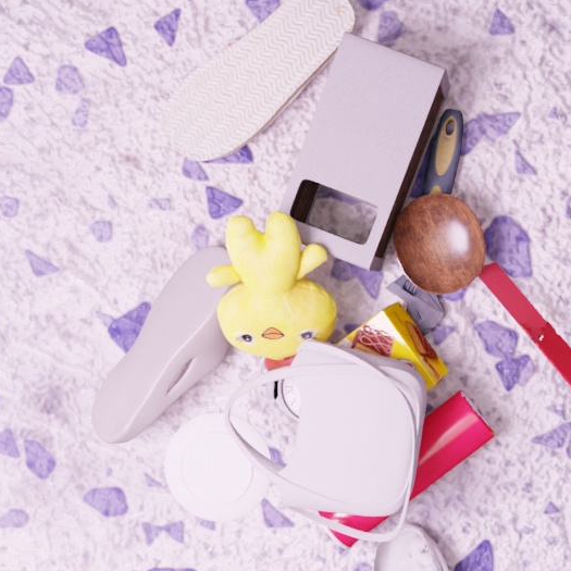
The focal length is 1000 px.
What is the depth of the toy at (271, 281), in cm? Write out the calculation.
Opposite edges: (272, 212), (271, 368)
True size ≈ 17.2 cm
Size in the image = √((272 − 271)² + (368 − 212)²) = 156 px
Distance = focal length × true size / size in the image = 1000 × 17.2 / 156 = 110.3 cm
